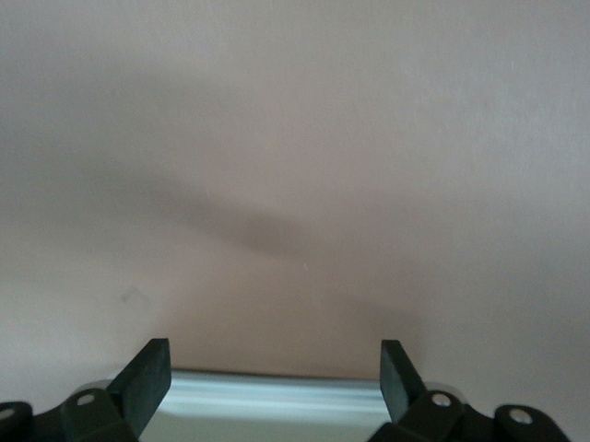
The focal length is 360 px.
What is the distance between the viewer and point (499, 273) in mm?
287

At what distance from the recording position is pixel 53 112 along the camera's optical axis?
0.851 feet

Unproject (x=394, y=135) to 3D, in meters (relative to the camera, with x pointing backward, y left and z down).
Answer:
(-0.254, -0.068, -0.063)

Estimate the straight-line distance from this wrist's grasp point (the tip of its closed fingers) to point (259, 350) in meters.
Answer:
0.17

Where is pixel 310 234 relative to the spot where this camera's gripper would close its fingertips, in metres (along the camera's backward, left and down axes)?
(-0.118, -0.020, -0.055)

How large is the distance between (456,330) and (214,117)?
264 mm

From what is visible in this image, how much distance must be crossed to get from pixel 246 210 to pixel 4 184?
194mm

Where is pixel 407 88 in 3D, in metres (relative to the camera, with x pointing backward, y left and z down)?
(-0.243, -0.075, -0.093)

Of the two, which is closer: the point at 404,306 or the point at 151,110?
the point at 151,110

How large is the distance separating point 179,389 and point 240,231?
159 mm

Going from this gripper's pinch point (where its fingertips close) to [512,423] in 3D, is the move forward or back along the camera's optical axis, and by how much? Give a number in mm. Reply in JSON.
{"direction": "back", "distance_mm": 71}

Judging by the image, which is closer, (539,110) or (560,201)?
(539,110)

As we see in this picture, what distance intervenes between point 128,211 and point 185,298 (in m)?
0.09

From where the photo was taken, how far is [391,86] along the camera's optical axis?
0.24 meters

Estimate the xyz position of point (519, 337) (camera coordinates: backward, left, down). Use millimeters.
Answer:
(-307, -192, 98)

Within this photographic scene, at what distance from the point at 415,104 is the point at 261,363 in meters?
0.25

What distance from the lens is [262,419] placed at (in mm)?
318

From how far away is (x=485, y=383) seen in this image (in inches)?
12.82

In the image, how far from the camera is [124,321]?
32.0 cm

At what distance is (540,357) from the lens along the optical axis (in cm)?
31.3

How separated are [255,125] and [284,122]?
0.02m

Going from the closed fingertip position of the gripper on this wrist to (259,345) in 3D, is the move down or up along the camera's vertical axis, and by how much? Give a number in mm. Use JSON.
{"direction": "down", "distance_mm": 47}

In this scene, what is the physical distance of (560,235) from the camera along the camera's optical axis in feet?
0.90

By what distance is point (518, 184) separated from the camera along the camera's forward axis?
0.856 ft

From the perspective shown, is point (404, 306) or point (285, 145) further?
point (404, 306)
